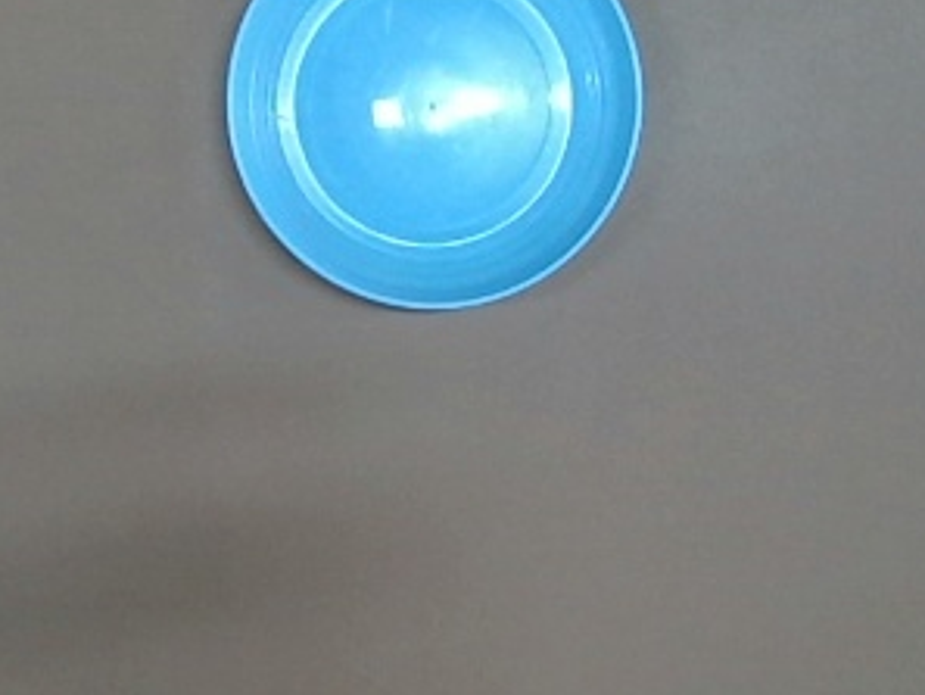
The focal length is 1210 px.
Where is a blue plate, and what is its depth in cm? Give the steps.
Location: (434, 67)
Endpoints: (228, 99), (640, 99)
Apparent size = 640 - 228 = 412 px
True size ≈ 19.6 cm
Depth = focal length * true size / apparent size = 1210 * 19.6 / 412 = 57.6 cm
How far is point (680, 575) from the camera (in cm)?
61.3
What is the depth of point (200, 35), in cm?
59.4
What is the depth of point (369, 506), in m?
0.61
